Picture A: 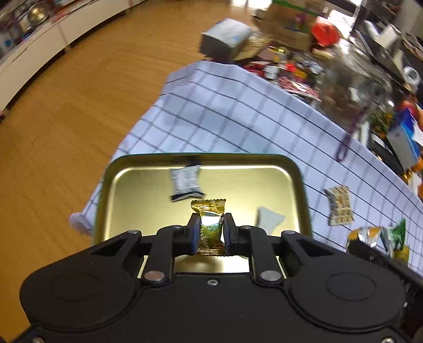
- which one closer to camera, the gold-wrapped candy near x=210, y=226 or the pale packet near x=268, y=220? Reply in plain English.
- The gold-wrapped candy is nearer.
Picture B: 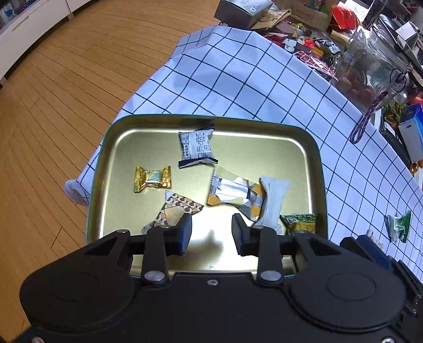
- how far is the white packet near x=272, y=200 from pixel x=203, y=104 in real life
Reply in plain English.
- The distance is about 17.8cm.
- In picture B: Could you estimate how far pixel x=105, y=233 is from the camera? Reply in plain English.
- I'd say 22.2cm.
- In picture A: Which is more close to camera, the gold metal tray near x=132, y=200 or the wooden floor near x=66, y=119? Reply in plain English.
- The gold metal tray is nearer.
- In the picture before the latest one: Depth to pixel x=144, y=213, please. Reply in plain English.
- Its depth is about 27.9cm.
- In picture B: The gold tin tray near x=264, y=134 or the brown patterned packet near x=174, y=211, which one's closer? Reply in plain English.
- The brown patterned packet is nearer the lens.
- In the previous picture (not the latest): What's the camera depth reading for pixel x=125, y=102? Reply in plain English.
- It's about 77.3cm away.
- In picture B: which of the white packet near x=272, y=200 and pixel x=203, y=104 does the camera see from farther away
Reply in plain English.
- Pixel x=203, y=104 sits farther back.
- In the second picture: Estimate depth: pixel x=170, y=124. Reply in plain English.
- It's 27.4cm away.
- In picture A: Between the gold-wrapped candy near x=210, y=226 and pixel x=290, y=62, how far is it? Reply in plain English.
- 42.8cm
